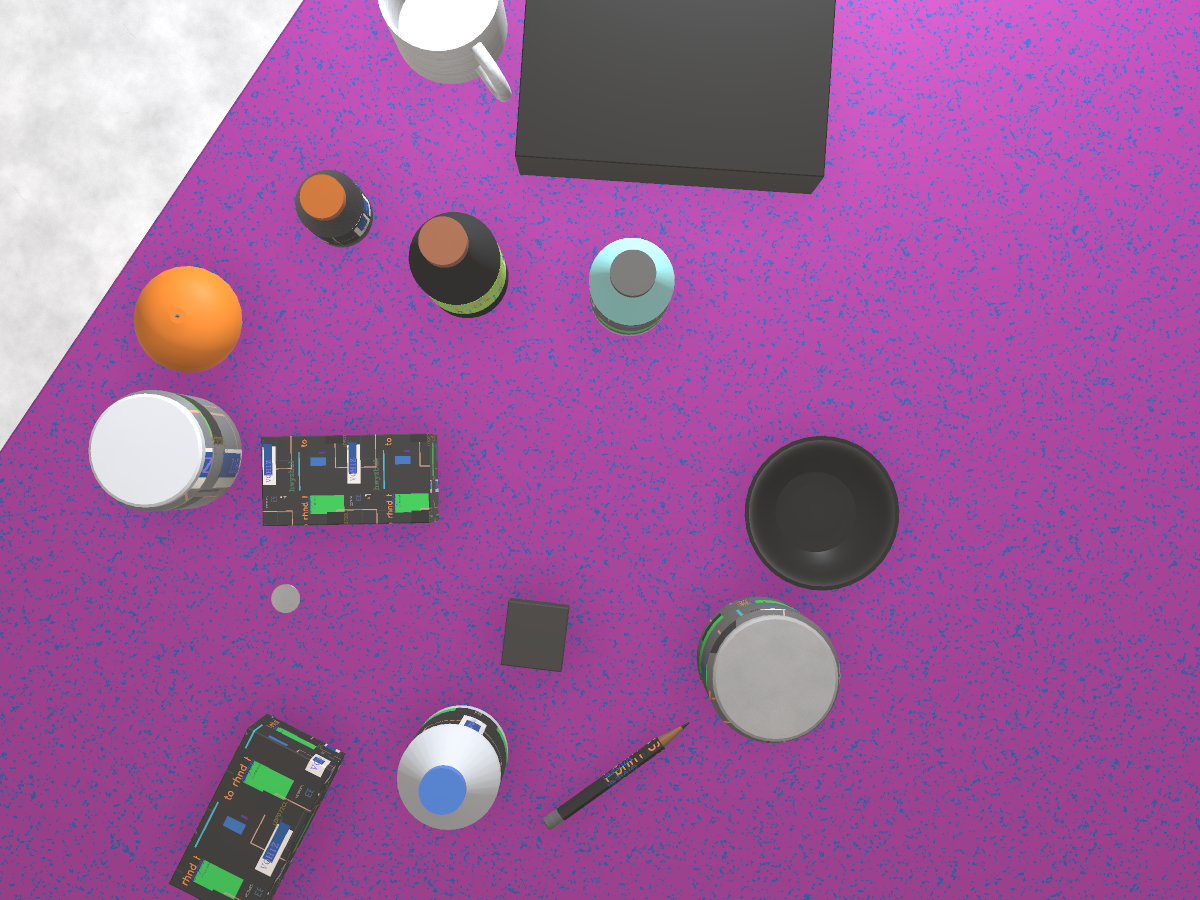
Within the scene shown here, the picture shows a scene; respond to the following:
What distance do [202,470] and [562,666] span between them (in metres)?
0.303

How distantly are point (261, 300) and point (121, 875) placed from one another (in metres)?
0.433

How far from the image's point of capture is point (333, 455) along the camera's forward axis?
1378 millimetres

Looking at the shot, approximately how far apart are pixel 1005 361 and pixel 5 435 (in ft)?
3.858

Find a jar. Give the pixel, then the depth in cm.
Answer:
[768,669], 129.3 cm

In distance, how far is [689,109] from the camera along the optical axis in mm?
1364

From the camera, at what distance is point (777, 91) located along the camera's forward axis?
1364 mm

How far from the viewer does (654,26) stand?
136.4 centimetres

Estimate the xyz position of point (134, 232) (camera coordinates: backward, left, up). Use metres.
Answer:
(-2.150, 0.507, 0.237)

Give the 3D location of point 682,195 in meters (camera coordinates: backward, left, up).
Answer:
(-1.449, -0.061, 0.187)

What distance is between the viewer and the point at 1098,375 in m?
1.448

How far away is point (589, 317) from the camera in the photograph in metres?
1.448

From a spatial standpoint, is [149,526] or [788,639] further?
[149,526]

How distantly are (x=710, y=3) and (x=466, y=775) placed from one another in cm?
55.1

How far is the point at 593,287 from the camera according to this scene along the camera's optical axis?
1.319 m

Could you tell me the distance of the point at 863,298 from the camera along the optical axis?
1.448 m
